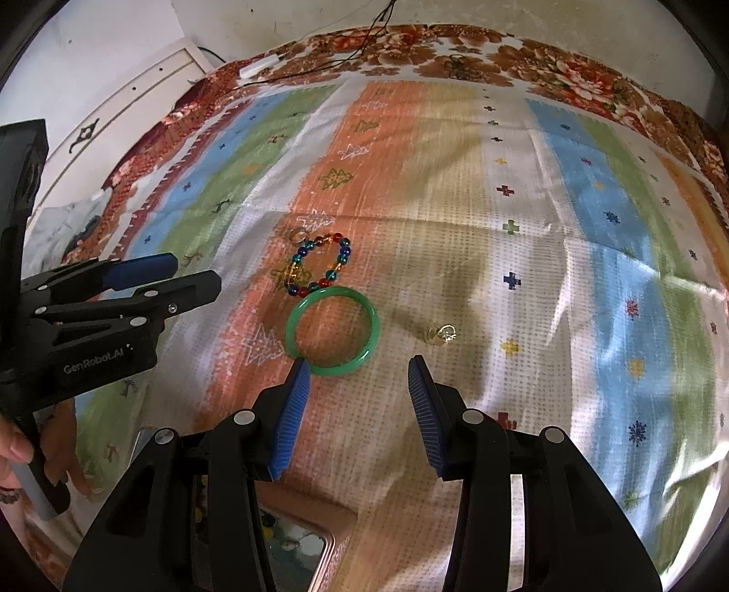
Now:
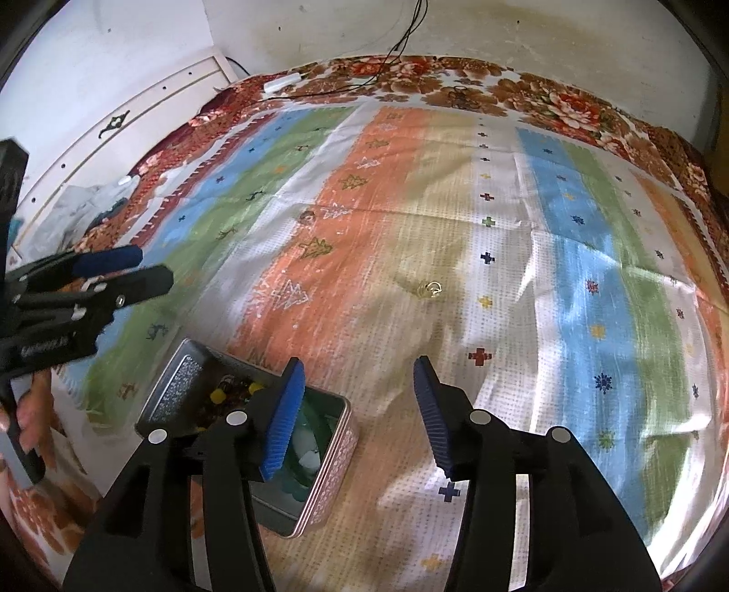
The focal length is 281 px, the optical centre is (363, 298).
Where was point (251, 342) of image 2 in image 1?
[224, 406]
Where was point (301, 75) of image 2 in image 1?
[279, 56]
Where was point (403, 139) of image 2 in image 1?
[395, 118]
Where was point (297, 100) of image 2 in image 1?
[275, 84]
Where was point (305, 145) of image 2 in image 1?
[280, 136]
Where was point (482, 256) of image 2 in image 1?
[505, 279]
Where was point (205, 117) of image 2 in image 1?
[179, 113]
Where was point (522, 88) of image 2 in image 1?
[526, 55]
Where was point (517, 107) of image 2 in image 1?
[522, 76]
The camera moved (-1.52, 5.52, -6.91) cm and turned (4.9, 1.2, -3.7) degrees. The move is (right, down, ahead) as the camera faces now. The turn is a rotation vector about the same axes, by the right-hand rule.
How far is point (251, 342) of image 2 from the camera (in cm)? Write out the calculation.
In image 1: (224, 406)
Lens distortion: too large to triangulate
Depth ≈ 25.4 cm
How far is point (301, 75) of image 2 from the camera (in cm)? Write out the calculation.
In image 1: (279, 56)
Lens distortion: too large to triangulate
Depth ≈ 77.6 cm
